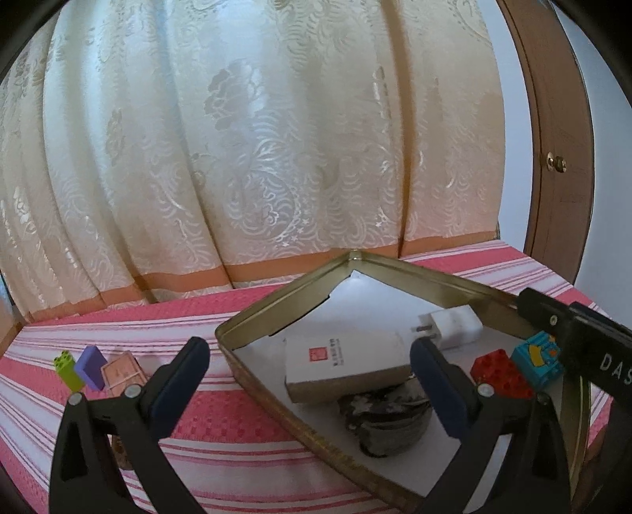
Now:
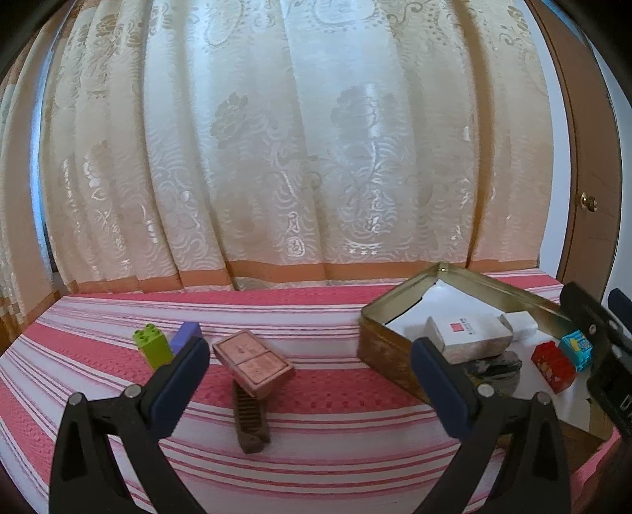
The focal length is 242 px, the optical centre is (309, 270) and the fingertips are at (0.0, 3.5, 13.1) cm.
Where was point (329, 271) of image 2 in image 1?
[232, 274]
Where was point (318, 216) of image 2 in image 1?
[208, 217]
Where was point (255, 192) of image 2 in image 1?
[141, 205]
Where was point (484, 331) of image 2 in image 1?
[360, 359]
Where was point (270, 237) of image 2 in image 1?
[163, 247]
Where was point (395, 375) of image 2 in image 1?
[260, 403]
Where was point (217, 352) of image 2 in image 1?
[103, 376]
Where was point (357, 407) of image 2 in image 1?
[219, 436]
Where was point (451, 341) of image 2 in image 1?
[300, 376]
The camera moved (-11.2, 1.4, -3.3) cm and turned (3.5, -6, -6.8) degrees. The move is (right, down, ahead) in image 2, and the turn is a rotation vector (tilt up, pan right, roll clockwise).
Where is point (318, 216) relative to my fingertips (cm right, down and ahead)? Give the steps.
In image 1: (208, 217)
Lens distortion: too large to triangulate
Depth by eye ≈ 35.3 cm
Right of the camera ≈ 1.4 cm
Down from the camera ≈ -8.1 cm
Offset = (right, down, depth) - fingertips = (1.4, -8.1, 35.3) - (0.0, 3.5, 13.1) = (1.4, -11.6, 22.2) cm
Between the fingers? no
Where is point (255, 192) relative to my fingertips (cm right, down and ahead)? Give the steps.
In image 1: (141, 205)
Lens distortion: too large to triangulate
Depth by eye ≈ 32.5 cm
Right of the camera ≈ -7.7 cm
Down from the camera ≈ -11.1 cm
Offset = (right, down, depth) - fingertips = (-7.7, -11.1, 32.5) - (0.0, 3.5, 13.1) = (-7.7, -14.6, 19.4) cm
Between the fingers? no
